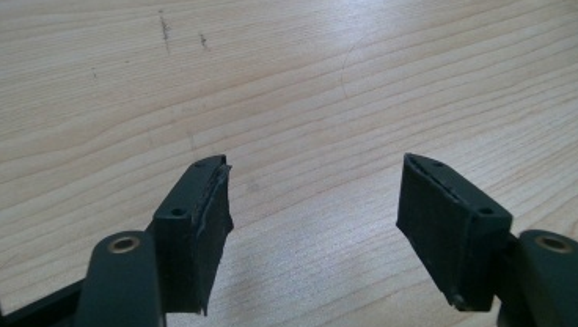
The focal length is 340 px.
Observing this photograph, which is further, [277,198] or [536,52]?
[536,52]

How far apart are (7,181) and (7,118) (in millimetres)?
40

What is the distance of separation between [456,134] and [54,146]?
0.652ft

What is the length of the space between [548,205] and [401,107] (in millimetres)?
78

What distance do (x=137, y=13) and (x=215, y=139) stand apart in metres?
0.114

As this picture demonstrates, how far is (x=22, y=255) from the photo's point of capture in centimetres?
13.7

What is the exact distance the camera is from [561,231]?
14.5cm

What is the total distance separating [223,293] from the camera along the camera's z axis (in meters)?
0.131

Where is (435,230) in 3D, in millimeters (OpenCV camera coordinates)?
(36, 16, 85)

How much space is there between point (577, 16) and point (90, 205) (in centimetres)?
29.8

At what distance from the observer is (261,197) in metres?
0.152

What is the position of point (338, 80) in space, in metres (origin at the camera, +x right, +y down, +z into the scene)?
(0.027, -0.045, 0.187)

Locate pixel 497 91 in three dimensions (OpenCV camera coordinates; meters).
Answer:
(0.111, -0.038, 0.184)

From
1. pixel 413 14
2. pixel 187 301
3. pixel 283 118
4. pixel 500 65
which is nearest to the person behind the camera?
pixel 187 301

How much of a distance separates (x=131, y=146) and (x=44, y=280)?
2.62 inches

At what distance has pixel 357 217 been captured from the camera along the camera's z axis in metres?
0.147

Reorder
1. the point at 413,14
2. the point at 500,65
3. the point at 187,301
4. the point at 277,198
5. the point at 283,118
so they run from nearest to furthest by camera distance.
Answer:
the point at 187,301, the point at 277,198, the point at 283,118, the point at 500,65, the point at 413,14

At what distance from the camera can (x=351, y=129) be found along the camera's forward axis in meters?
0.171

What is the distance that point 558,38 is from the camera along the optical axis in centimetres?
20.6

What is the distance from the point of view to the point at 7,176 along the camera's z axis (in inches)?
6.12

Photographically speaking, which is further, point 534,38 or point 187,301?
point 534,38

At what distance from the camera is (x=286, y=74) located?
0.189m

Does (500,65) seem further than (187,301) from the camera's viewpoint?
Yes
